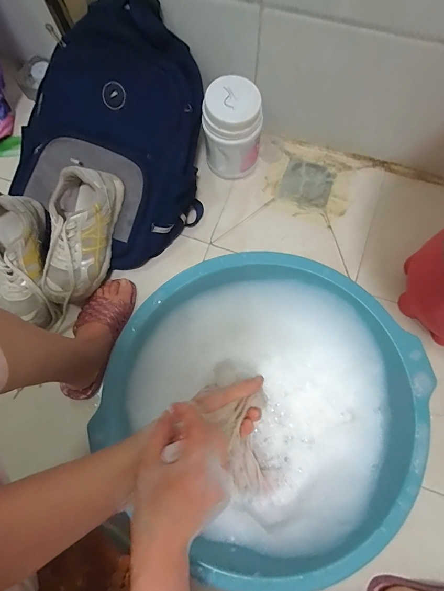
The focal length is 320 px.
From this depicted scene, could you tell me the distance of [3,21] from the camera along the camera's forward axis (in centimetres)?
77.3

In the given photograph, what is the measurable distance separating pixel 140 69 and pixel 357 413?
70.3cm

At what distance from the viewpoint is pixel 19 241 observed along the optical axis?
552mm

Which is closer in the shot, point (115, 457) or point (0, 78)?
point (115, 457)

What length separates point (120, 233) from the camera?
620 millimetres

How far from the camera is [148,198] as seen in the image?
0.611 meters

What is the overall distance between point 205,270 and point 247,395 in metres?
0.171

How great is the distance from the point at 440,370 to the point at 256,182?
0.510 metres

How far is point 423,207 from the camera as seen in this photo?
25.25 inches

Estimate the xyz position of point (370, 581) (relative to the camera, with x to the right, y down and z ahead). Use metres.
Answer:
(0.237, 0.457, 0.516)

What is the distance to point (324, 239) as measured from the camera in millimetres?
659

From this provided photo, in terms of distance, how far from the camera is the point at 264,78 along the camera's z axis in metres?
0.606

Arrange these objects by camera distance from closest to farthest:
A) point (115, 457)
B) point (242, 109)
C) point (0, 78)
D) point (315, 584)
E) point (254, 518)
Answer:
1. point (115, 457)
2. point (315, 584)
3. point (254, 518)
4. point (242, 109)
5. point (0, 78)

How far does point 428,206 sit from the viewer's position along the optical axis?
0.639 metres

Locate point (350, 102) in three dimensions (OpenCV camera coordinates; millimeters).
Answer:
(243, -367, 612)

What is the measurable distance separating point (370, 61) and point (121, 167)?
0.482 m

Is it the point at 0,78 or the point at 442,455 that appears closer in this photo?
the point at 442,455

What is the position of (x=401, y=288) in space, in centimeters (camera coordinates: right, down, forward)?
(34.8, -1.4, 62.5)

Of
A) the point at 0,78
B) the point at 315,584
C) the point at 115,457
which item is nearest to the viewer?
the point at 115,457

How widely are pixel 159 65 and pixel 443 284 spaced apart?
2.013 ft

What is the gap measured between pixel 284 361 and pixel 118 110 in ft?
1.871

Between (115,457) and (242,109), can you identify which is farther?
(242,109)

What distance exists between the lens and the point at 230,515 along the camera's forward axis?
431 millimetres
